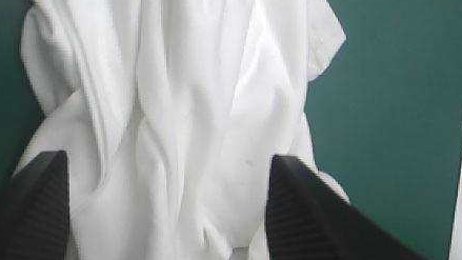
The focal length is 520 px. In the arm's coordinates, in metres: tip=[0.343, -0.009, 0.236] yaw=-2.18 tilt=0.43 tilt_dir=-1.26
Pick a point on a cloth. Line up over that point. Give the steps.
Cloth: at (181, 25)
Spot straight below the gripper: (96, 119)
Gap right in the picture ≈ 0.038 m
Gap up in the picture ≈ 0.042 m
Picture right, in the arm's axes = (cos(yaw), sin(yaw)) = (cos(-2.18), sin(-2.18)) = (-0.572, -0.820)
Picture up, in the arm's axes = (-sin(yaw), cos(yaw)) = (0.820, -0.572)
Move = gap right × picture right + gap up × picture up = 0.038 × (-0.572, -0.820) + 0.042 × (0.820, -0.572) = (0.013, -0.055) m
Goal = tip + move = (0.343, -0.009) + (0.013, -0.055) = (0.356, -0.064) m
Length of the move = √(0.013² + (-0.055)²) = 0.057 m
Already lined up (within 0.02 m)? 0.057 ≥ 0.02, so no
